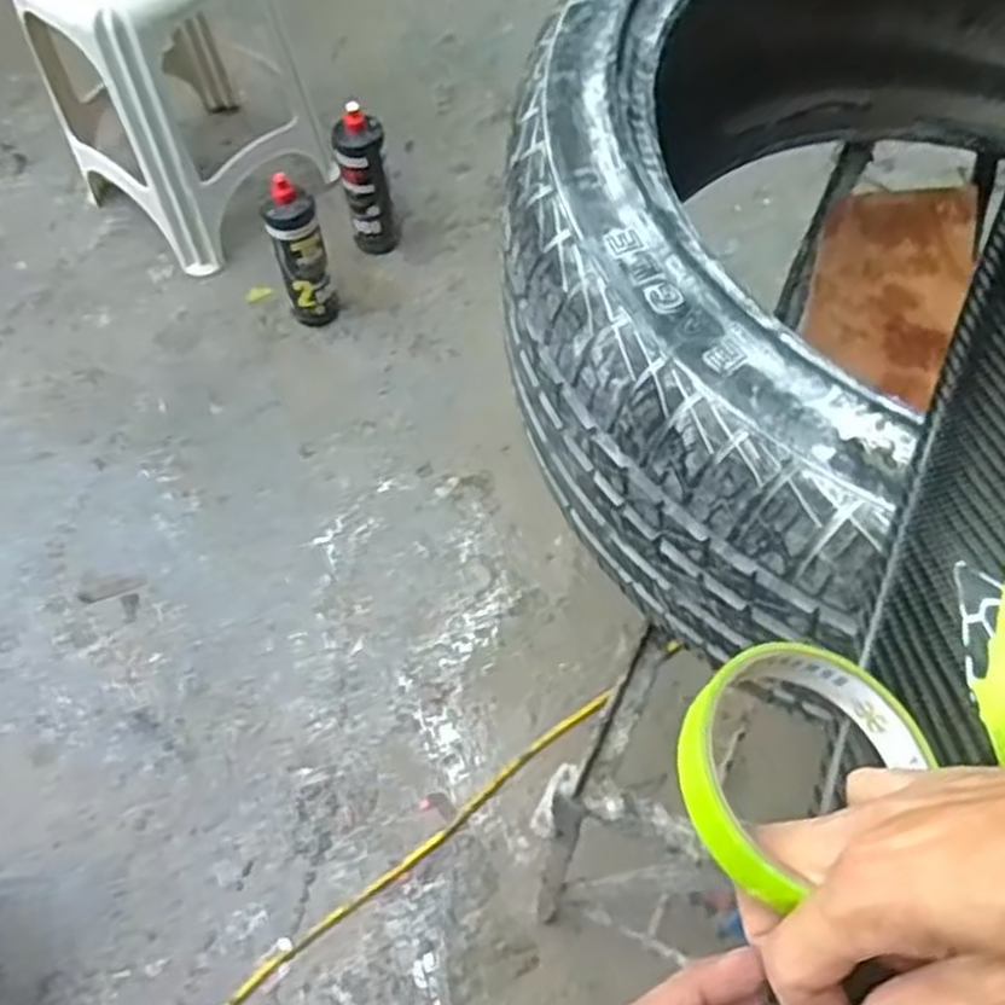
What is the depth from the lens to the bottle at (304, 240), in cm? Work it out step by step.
Edges: (279, 172), (316, 327)
Real size across the line of sight ≈ 25.5 cm
Size in pixels = √((316 - 279)² + (327 - 172)²) = 159 px
Focal length ≈ 900 px
Distance = focal length × real size / size in pixels = 900 × 25.5 / 159 = 144.3 cm
